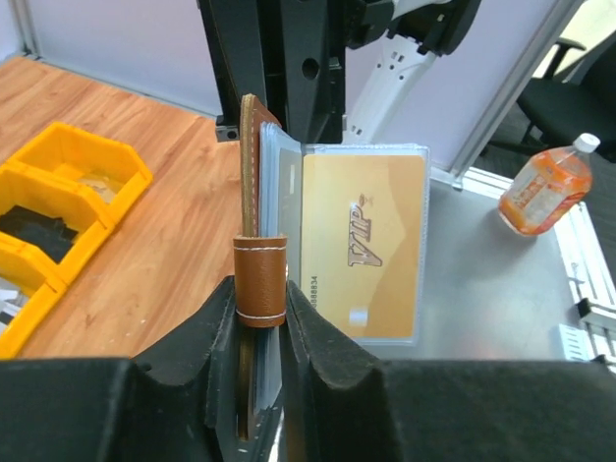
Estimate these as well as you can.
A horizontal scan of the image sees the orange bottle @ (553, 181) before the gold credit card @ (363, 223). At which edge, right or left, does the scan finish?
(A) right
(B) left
(B)
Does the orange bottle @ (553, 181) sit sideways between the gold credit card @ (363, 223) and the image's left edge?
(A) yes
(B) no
(B)
